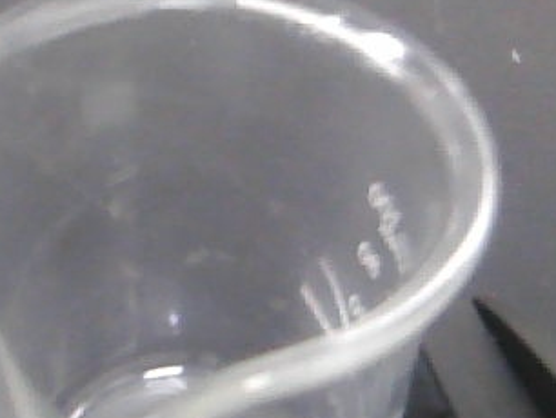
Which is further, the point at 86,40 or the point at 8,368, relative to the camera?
the point at 86,40

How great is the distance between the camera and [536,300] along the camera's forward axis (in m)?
0.168

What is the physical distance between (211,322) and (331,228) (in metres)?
0.027

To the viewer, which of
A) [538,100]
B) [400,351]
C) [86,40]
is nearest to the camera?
[400,351]

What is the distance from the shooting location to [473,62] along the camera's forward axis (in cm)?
22.0

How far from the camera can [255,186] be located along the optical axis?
0.471ft

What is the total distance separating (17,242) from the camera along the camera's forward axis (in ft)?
0.459

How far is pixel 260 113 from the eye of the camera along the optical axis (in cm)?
14.5

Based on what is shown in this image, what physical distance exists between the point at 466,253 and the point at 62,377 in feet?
0.242

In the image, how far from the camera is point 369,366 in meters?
0.104

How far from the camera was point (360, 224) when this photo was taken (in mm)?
138

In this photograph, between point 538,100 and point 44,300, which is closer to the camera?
point 44,300

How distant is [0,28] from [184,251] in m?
0.097

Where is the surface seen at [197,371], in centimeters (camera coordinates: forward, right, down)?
(15.1, -1.3, 2.7)

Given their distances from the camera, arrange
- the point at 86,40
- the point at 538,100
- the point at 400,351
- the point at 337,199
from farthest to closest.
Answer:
the point at 538,100, the point at 86,40, the point at 337,199, the point at 400,351

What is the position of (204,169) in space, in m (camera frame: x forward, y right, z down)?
(0.147, -0.012, -0.006)

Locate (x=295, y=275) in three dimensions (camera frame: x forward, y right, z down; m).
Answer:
(0.144, 0.003, 0.010)

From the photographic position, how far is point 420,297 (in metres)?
0.102

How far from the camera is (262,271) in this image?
146 mm

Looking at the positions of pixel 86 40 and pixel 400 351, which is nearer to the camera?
pixel 400 351

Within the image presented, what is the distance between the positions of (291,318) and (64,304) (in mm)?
36

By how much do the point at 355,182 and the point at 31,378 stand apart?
59 mm
